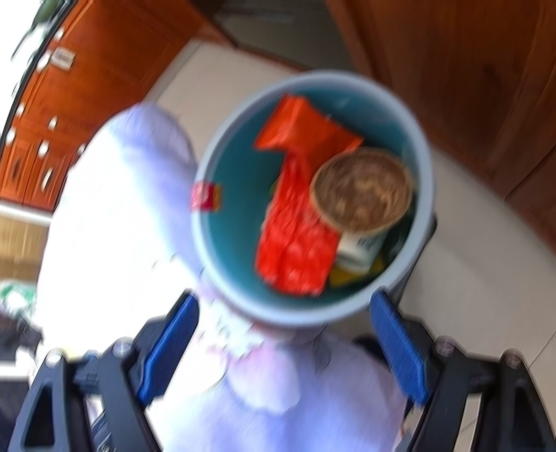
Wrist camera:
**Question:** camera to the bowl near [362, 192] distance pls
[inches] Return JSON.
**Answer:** {"value_in": 10.8}

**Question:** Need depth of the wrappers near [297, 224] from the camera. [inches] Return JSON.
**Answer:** {"value_in": 10.8}

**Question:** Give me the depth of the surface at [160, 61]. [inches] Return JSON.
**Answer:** {"value_in": 41.1}

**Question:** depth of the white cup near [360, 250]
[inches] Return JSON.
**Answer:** {"value_in": 10.2}

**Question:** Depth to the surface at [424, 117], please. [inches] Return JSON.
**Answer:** {"value_in": 16.2}

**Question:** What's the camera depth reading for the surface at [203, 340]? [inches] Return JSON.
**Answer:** {"value_in": 7.2}

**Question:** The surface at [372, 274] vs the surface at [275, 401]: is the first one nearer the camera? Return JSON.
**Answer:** {"value": false}

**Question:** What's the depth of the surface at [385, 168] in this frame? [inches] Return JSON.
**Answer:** {"value_in": 10.3}

